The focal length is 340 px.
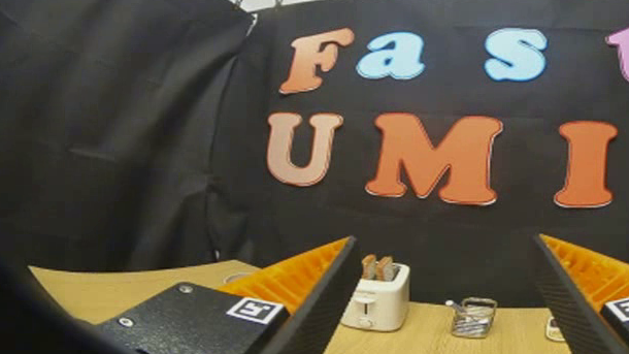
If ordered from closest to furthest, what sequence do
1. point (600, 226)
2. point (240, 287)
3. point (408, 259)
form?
point (240, 287), point (600, 226), point (408, 259)

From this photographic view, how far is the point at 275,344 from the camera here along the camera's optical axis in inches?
3.27

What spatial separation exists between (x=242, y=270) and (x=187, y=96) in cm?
71.0

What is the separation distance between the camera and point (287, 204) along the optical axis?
1.139m

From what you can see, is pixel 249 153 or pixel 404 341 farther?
pixel 249 153

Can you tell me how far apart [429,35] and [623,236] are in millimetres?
916

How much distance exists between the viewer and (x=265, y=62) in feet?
4.139

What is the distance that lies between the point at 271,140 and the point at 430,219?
616 millimetres

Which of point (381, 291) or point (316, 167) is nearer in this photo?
point (381, 291)

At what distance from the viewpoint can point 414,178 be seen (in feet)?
3.013

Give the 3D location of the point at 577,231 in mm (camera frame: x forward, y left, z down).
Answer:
(680, -661, 200)

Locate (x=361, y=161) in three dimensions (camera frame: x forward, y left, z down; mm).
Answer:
(1004, -140, -53)

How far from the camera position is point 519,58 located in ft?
2.533

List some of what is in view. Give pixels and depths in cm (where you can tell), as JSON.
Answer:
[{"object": "small clear glass", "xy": [473, 317]}, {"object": "white toaster", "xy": [376, 297], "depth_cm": 67.8}]

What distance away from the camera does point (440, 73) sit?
2.929ft

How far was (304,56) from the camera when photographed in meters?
1.147

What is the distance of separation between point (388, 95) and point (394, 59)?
0.458 feet

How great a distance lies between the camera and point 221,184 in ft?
3.982
